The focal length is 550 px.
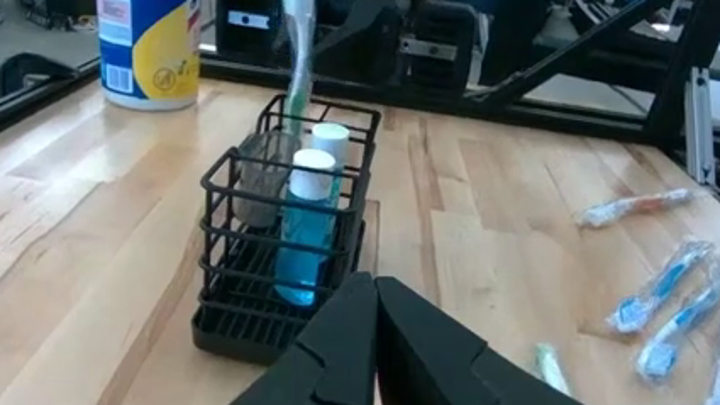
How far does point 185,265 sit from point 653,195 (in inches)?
19.31

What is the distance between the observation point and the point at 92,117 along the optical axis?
0.549 m

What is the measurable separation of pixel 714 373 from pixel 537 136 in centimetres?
41.0

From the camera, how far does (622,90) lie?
863mm

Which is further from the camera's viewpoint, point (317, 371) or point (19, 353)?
point (19, 353)

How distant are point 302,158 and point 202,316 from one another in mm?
104

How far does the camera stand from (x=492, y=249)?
1.491ft

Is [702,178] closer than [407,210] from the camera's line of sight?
No

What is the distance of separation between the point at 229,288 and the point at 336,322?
24.4cm

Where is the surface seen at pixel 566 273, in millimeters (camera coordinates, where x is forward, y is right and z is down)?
(442, 162, 56)

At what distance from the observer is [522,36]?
106.3 cm

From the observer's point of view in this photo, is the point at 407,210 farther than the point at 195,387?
Yes

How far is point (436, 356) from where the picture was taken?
72 millimetres

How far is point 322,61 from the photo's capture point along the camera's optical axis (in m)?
0.350

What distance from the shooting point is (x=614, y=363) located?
35.8 cm

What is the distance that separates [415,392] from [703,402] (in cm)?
34.5

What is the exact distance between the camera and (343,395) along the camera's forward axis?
0.061 m

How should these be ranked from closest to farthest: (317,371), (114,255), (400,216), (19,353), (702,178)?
(317,371), (19,353), (114,255), (400,216), (702,178)

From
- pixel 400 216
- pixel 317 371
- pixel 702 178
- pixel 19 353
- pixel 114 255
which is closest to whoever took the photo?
pixel 317 371

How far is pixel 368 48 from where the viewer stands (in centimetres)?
37.2

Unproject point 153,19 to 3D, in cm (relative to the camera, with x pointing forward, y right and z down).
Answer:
(55.3, -21.4, -18.9)

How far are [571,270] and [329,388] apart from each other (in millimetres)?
424

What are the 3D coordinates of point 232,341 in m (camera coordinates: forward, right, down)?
(0.295, -0.070, 0.076)
